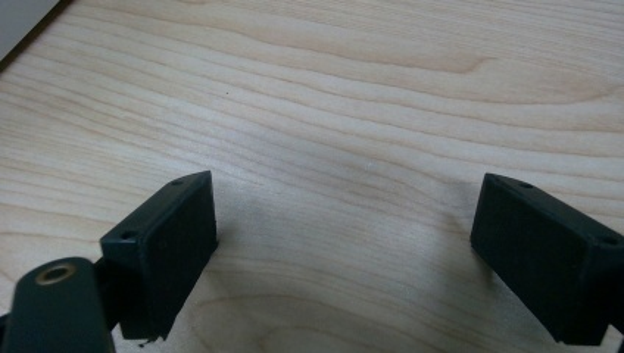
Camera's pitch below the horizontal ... 63°
